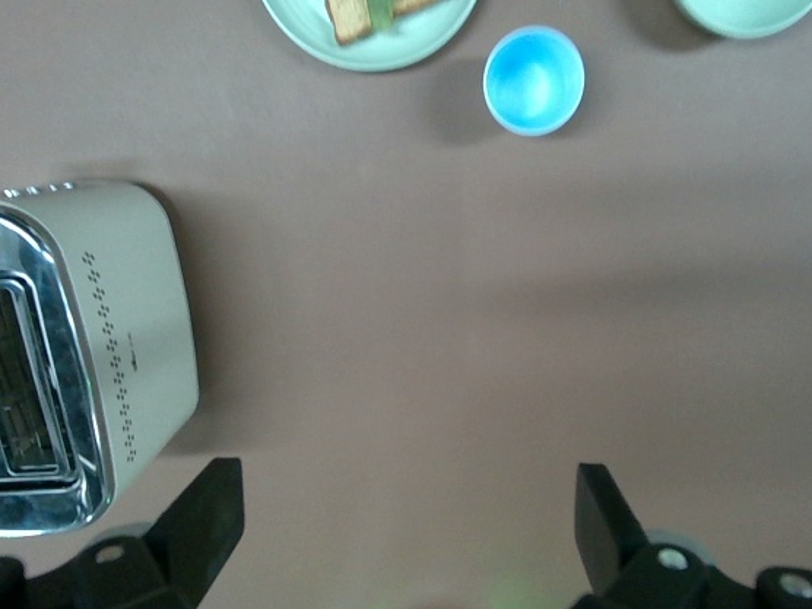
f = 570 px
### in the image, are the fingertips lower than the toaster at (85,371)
yes

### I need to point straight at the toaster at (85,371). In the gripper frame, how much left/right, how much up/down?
left 24.1 centimetres; down 2.2 centimetres

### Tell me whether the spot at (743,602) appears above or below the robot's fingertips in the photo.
below

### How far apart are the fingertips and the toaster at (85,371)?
33.0 centimetres

